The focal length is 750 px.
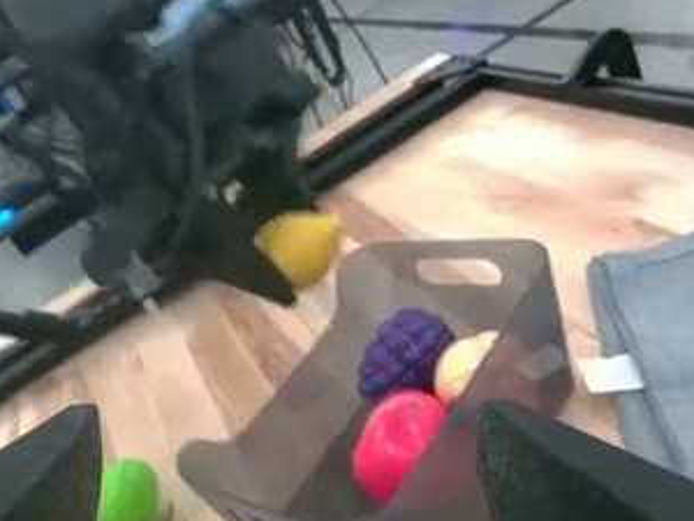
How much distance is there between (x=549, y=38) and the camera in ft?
10.661

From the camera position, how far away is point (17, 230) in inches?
40.10

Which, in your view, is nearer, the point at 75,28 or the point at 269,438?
the point at 75,28

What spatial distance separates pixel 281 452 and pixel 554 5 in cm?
342.3

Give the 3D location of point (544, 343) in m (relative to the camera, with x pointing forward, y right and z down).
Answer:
(0.398, 0.097, 0.043)

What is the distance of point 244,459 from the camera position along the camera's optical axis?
41.7 centimetres

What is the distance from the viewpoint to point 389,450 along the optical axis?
1.235 feet

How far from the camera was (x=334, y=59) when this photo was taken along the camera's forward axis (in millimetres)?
1670

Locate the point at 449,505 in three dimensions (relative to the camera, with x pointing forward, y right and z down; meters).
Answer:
(0.335, 0.044, 0.107)

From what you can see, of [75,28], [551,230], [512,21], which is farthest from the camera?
[512,21]

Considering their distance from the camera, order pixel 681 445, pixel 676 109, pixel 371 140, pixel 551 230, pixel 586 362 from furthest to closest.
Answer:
pixel 371 140, pixel 676 109, pixel 551 230, pixel 586 362, pixel 681 445

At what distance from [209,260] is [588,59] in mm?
438

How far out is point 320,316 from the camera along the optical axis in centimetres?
59.7

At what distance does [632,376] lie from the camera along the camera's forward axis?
16.08 inches

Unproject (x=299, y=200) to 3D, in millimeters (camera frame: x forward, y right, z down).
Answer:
(440, -29, -35)

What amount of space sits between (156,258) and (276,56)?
0.395 ft

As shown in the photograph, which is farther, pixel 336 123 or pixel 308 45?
pixel 308 45

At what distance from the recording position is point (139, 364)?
657 mm

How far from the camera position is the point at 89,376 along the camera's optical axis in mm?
681

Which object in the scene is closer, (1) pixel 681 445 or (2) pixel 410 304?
(1) pixel 681 445

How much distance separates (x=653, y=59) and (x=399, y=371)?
8.486 ft

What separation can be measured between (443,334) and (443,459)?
0.429 feet

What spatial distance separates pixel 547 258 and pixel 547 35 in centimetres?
309.2
